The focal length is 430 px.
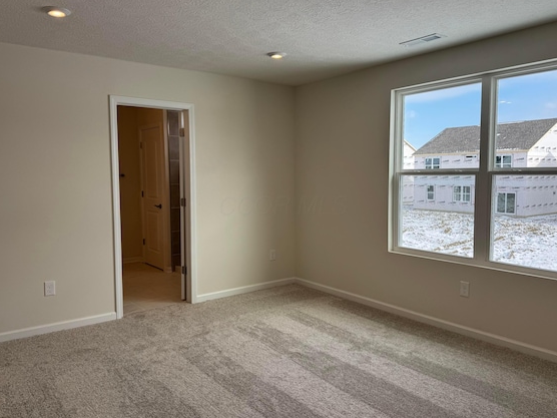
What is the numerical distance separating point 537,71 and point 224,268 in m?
3.42

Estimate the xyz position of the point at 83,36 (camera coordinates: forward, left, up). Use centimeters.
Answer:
(325, 146, 129)

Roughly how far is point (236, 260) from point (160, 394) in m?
2.27

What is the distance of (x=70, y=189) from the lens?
3.77 meters

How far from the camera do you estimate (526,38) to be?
3102 millimetres

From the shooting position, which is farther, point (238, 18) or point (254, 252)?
point (254, 252)

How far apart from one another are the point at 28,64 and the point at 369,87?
9.93ft

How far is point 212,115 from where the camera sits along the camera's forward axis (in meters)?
4.57

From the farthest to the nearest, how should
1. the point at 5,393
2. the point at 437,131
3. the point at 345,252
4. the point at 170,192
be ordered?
the point at 170,192
the point at 345,252
the point at 437,131
the point at 5,393

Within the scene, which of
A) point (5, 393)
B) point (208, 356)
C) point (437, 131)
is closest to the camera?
point (5, 393)

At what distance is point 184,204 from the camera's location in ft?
14.8

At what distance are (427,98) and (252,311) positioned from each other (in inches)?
102

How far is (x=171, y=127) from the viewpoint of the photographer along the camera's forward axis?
19.1 feet

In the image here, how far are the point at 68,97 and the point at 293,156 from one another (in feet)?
8.27

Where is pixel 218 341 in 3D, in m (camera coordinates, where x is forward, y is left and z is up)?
(3.51, 0.48, -1.07)

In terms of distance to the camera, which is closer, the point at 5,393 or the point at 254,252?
the point at 5,393

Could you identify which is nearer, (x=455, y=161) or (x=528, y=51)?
(x=528, y=51)

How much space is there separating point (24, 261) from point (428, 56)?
3840 mm

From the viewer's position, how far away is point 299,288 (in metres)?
5.11

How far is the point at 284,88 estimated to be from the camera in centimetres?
511

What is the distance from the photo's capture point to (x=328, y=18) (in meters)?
2.87

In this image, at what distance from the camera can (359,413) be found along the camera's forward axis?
246cm

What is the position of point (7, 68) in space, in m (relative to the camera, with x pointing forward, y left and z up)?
(3.44, 2.15, 1.11)
